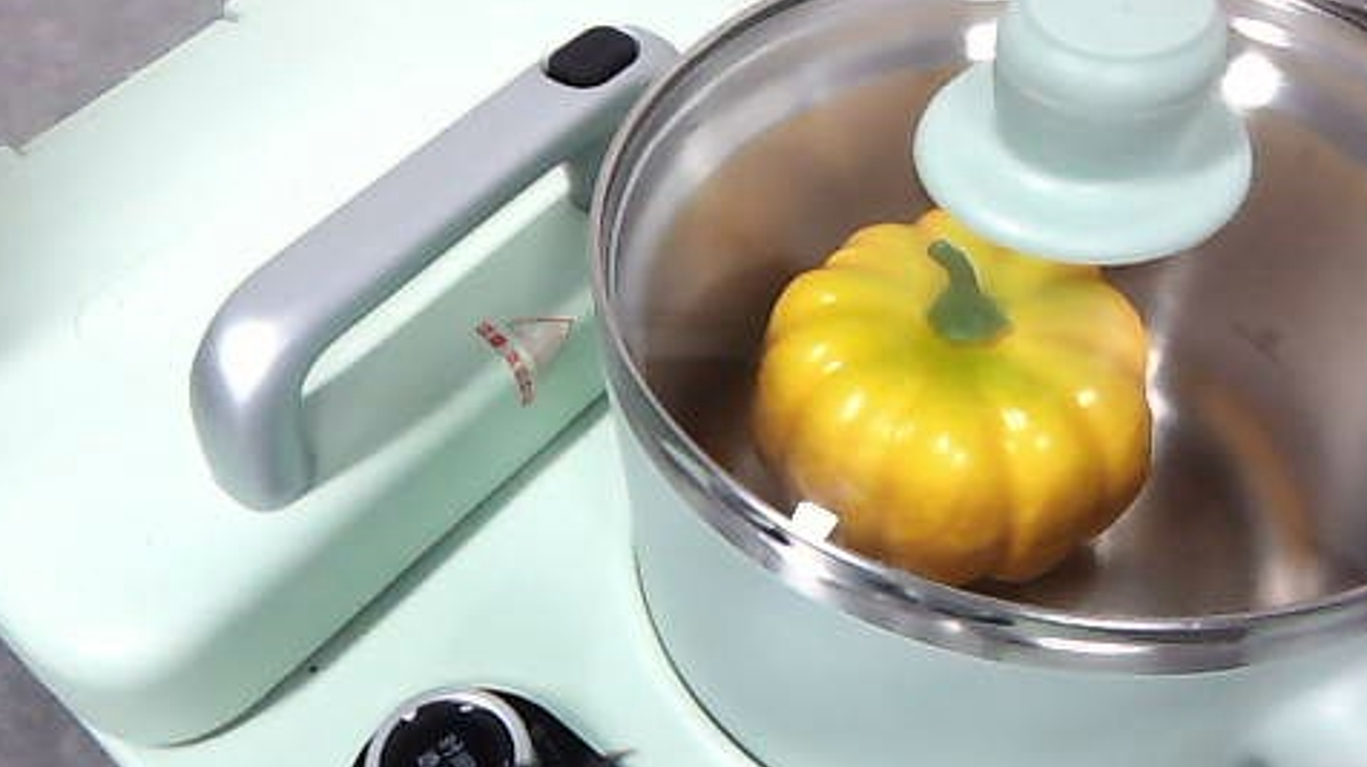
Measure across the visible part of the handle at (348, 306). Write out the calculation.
Actual size ≈ 13.1 cm
Endpoints: (208, 458), (608, 26)
Size in the image = √((608 − 208)² + (458 − 26)²) = 589 px
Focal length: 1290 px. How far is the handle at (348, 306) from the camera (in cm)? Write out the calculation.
Distance from the camera = focal length × actual size / size in the image = 1290 × 13.1 / 589 = 28.7 cm
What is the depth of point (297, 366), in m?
0.26
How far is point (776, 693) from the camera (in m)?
0.23
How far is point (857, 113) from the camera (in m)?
0.27
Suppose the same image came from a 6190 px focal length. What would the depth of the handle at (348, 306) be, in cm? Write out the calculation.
Distance from the camera = focal length × actual size / size in the image = 6190 × 13.1 / 589 = 137.7 cm
